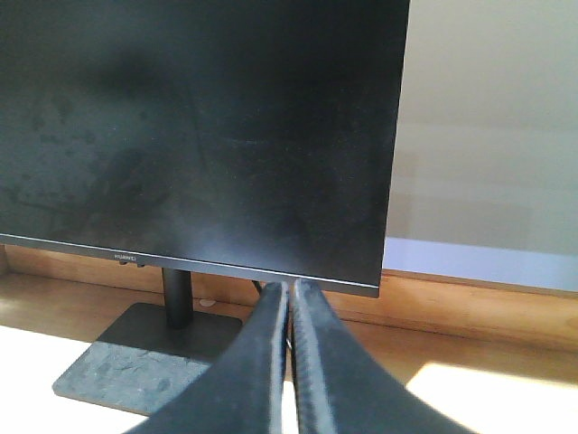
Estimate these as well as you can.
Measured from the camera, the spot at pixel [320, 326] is 9 cm away.
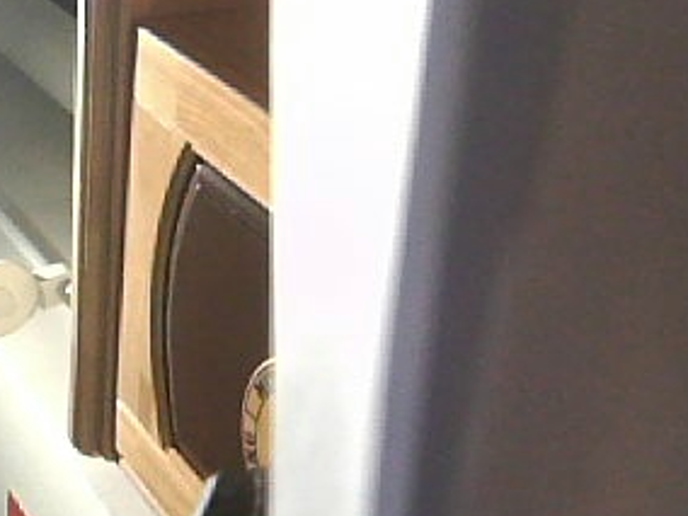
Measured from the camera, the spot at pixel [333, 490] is 9 cm away.
